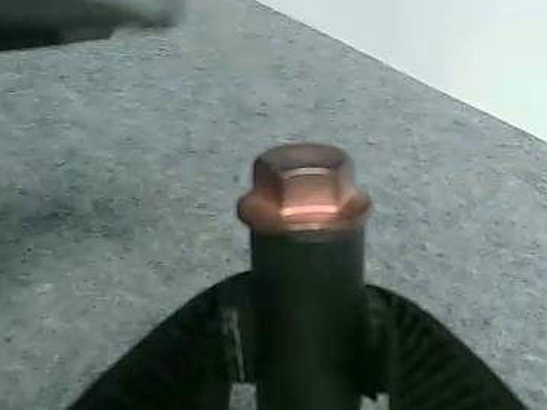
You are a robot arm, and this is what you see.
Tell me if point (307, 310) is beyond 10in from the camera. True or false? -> false
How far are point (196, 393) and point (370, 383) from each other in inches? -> approximately 1.3in
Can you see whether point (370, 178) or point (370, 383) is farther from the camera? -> point (370, 178)
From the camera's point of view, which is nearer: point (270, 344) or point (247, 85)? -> point (270, 344)
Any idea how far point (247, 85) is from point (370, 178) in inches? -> approximately 5.0in
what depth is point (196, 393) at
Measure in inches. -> approximately 3.9in
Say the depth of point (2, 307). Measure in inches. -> approximately 10.6in
